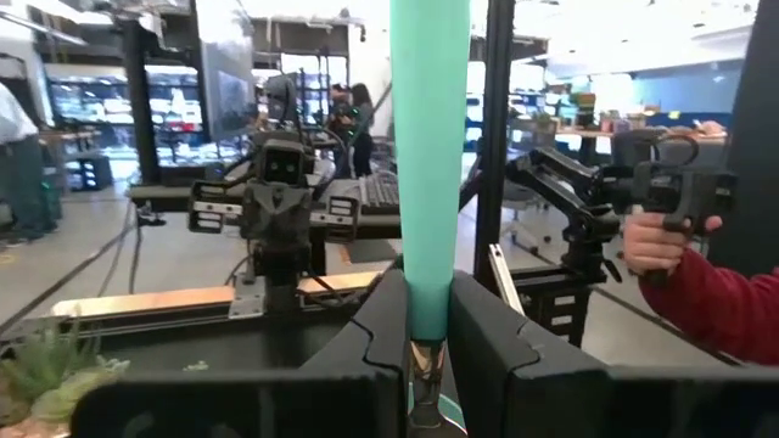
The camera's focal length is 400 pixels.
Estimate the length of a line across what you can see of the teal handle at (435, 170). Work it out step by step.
Actual size ≈ 1.2 cm
Endpoints: (398, 170), (460, 170)
Size in the image = 460 - 398 = 62 px
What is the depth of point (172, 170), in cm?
102.6
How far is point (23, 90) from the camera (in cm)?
409.7
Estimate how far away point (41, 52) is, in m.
4.141
